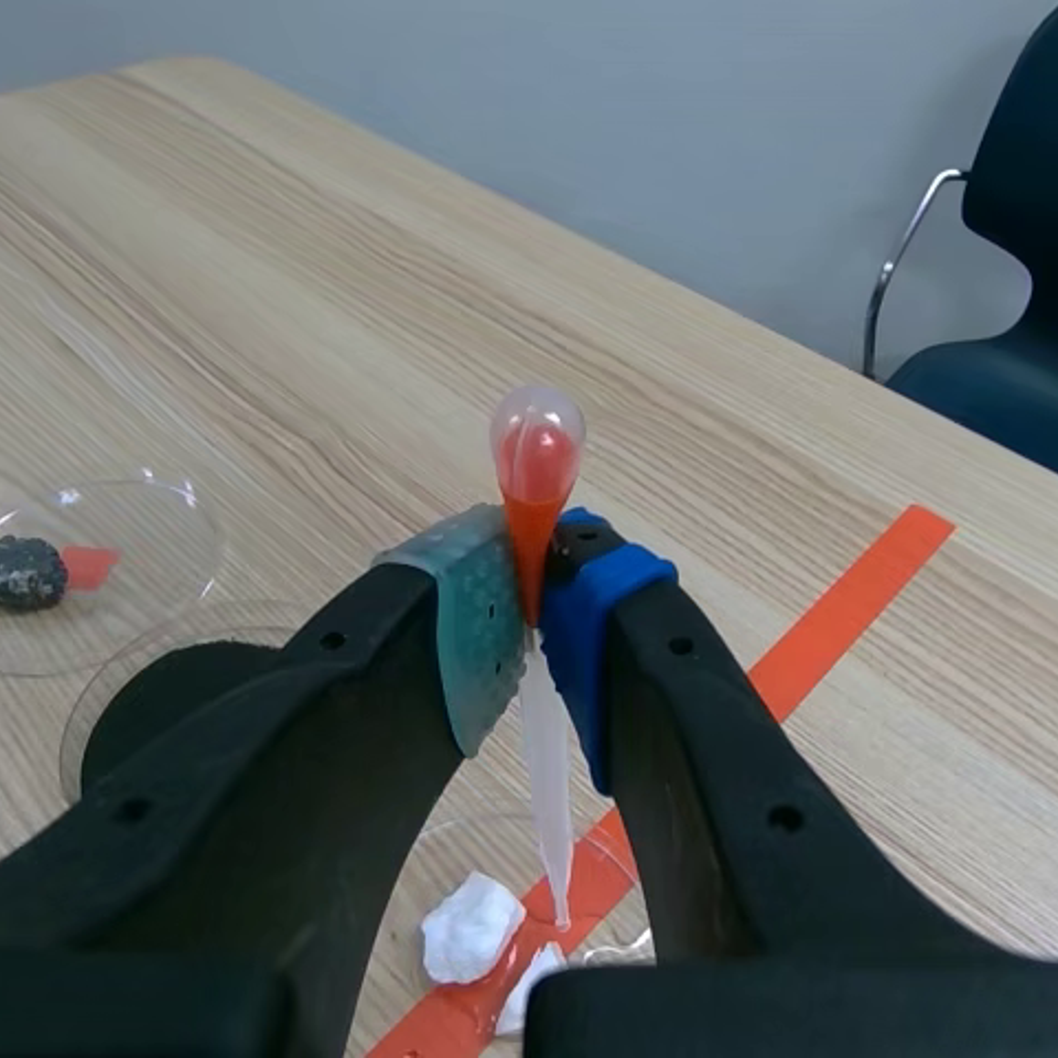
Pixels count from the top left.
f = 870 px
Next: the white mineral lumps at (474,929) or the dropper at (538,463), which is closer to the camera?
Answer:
The dropper.
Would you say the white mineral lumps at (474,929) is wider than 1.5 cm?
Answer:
Yes.
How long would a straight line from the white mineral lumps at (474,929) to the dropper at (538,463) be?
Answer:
16.8 cm.
